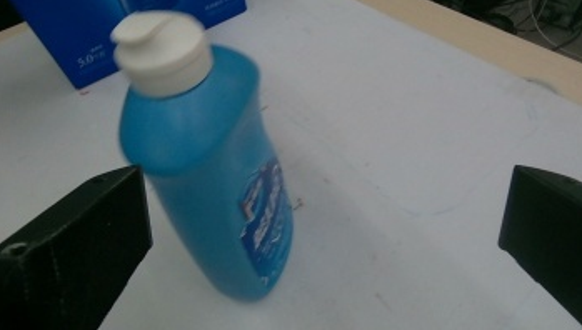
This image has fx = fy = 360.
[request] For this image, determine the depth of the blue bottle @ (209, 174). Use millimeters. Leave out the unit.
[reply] 158
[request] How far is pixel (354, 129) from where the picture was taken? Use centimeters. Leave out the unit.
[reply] 34.5
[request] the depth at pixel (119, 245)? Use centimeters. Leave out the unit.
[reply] 8.0
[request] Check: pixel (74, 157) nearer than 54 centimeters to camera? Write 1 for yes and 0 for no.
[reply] 1
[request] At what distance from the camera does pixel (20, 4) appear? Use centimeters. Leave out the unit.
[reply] 34.6
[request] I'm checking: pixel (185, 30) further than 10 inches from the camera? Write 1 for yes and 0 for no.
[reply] 0
